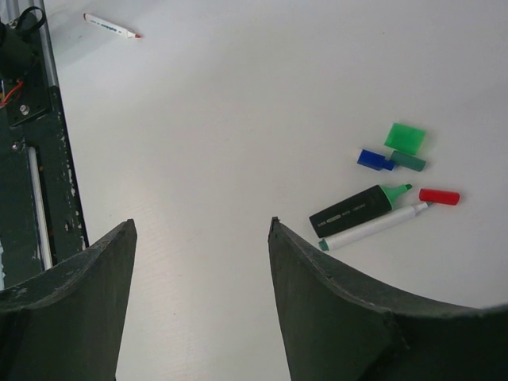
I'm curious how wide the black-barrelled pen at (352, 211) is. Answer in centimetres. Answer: 2.9
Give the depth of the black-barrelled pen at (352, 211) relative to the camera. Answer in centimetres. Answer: 32.7
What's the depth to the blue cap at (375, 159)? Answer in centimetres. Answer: 33.8
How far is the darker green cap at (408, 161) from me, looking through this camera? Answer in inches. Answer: 13.0
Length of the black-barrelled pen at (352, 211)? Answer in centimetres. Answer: 9.9
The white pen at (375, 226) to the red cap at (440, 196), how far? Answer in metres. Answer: 0.065
